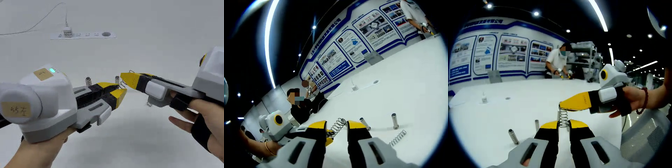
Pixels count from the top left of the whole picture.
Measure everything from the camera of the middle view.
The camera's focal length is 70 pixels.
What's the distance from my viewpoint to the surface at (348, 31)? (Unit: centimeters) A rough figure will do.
171 cm

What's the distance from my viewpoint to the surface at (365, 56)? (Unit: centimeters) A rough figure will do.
128 cm

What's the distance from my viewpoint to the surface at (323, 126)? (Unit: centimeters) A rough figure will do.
8 cm

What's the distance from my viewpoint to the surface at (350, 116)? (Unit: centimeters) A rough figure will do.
33 cm

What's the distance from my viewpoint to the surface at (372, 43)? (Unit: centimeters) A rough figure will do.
159 cm

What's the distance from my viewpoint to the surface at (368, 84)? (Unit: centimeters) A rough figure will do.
50 cm

